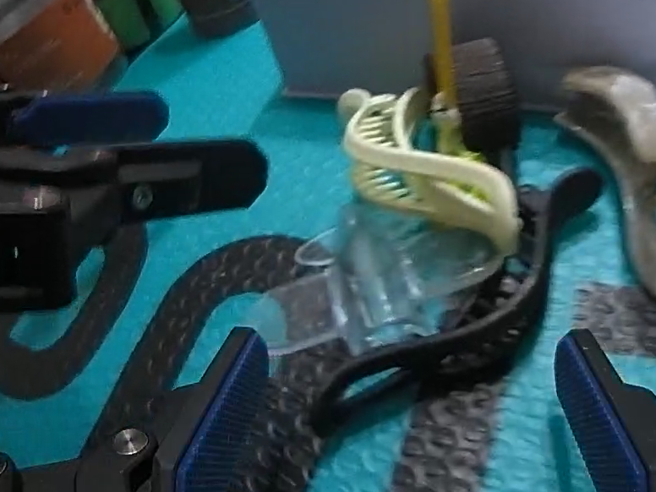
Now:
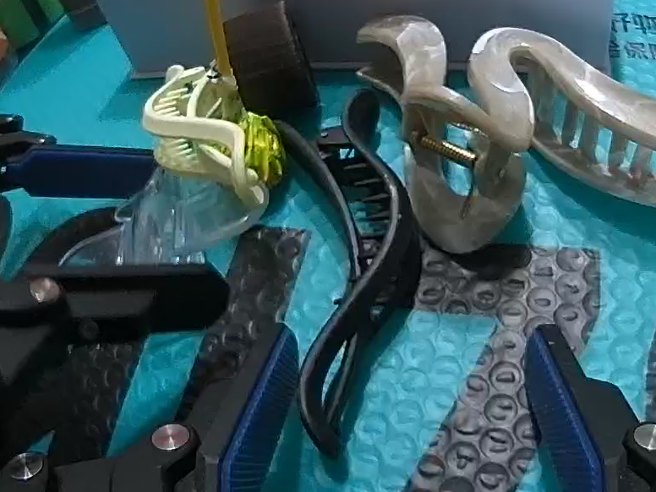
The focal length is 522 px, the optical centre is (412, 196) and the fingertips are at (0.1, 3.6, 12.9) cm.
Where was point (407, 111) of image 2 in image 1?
[640, 166]
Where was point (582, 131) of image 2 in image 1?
out of view
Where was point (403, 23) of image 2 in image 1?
[612, 75]
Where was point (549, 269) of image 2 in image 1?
out of view
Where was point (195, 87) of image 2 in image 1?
[393, 116]
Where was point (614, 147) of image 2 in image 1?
out of view
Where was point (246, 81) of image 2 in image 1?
[468, 118]
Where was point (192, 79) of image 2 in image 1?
[384, 107]
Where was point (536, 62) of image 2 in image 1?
out of view
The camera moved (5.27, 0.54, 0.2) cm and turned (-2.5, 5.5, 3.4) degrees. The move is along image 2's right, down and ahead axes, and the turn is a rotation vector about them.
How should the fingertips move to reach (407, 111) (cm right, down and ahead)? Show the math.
Same point in image 1: (640, 166)
Lens distortion: too large to triangulate
Depth ≈ 14.4 cm
Right of the camera = (x − centre x) × depth / focal length = (407 − 412) × 14.4 / 522 = -0.1 cm
Down from the camera = (y − centre y) × depth / focal length = (111 − 196) × 14.4 / 522 = -2.3 cm
Offset = (right, down, depth) − fingertips = (-0.1, -2.3, 14.4) − (0.1, 3.6, 12.9) = (-0.2, -5.9, 1.5) cm
Would the fingertips close on that exact spot? no
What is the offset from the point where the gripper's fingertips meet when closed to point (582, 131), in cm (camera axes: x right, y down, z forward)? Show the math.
Same point in image 1: out of view, so can't triangulate
Depth ≈ 14.8 cm
Right of the camera ≈ 5.0 cm
Down from the camera ≈ -1.9 cm
Offset = (right, down, depth) − fingertips = (5.0, -1.9, 14.8) − (0.1, 3.6, 12.9) = (4.9, -5.5, 1.9) cm
Would the fingertips close on that exact spot? no
